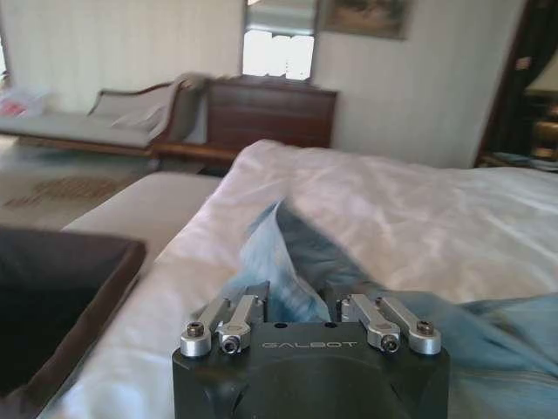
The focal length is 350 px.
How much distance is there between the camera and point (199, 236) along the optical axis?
64.4 cm

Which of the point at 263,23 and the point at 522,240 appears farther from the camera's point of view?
the point at 263,23

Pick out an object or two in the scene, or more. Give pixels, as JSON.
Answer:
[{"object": "jacket", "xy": [275, 240]}]

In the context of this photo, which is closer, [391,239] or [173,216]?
[391,239]

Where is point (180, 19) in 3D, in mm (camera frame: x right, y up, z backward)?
(-928, 1792, -3146)

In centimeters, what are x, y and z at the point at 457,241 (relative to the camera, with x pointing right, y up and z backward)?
(39.5, -6.1, -76.3)

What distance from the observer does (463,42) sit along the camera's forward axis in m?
3.14

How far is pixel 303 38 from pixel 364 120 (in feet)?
3.17

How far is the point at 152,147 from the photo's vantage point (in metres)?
1.69

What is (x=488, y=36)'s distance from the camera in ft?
10.21

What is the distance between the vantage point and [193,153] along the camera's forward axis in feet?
5.57

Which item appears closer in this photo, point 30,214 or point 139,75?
point 30,214

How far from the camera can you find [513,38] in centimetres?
302.3

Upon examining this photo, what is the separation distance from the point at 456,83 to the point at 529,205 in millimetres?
2584

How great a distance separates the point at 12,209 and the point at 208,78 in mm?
1728

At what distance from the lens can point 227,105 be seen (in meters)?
2.96

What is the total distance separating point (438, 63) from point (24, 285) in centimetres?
360.0

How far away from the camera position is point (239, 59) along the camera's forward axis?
127.47 inches
